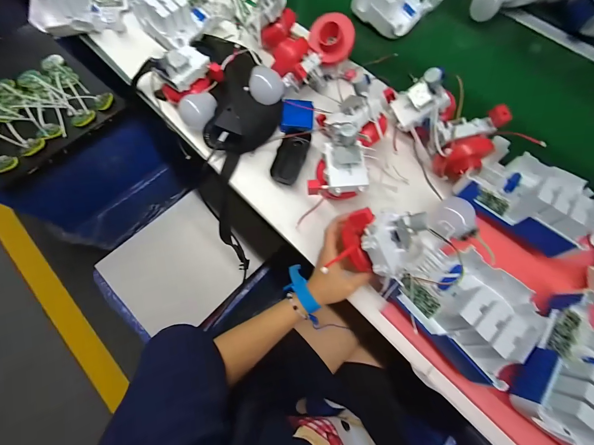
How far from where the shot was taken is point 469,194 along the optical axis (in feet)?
1.375

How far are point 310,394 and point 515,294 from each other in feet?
1.132

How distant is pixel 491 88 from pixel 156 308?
49.81 inches

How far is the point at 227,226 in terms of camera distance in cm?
53.9

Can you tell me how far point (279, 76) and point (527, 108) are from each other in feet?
2.189

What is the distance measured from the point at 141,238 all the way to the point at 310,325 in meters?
0.697

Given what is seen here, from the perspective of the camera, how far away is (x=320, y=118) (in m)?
0.488

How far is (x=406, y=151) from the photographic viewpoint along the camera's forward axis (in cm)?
49.5

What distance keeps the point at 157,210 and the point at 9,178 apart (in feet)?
1.556

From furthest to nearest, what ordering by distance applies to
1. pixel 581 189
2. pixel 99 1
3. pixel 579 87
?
1. pixel 579 87
2. pixel 99 1
3. pixel 581 189

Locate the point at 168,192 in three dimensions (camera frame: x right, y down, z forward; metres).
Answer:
(-0.525, -0.124, 1.080)

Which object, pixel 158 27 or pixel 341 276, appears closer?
pixel 341 276

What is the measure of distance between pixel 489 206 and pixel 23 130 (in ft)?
3.422

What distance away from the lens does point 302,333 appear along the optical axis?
0.529 m

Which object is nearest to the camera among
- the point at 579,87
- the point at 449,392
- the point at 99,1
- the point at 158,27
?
the point at 449,392

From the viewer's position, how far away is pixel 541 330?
14.05 inches

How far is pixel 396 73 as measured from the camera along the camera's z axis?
2.021ft

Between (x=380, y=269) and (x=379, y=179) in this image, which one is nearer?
(x=380, y=269)

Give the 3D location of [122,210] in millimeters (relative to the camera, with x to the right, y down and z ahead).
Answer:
(-659, -45, 1001)

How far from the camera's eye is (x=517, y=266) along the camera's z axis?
1.417ft

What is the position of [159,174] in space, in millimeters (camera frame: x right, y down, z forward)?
(-519, -182, 1001)

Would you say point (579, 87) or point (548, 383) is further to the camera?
point (579, 87)

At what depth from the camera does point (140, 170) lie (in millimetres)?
949
